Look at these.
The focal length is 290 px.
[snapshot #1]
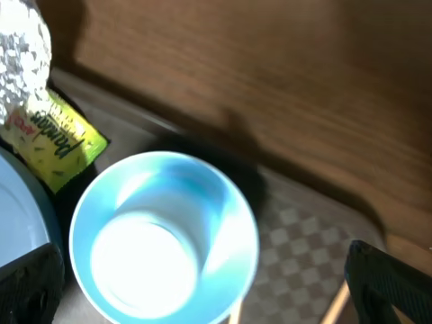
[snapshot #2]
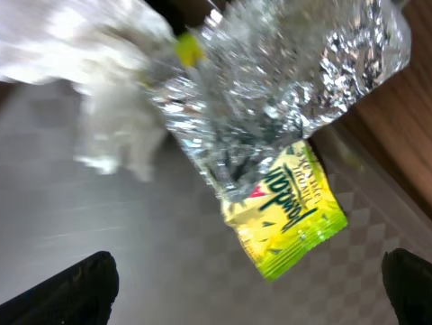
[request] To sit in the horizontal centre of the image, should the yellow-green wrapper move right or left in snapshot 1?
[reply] Right
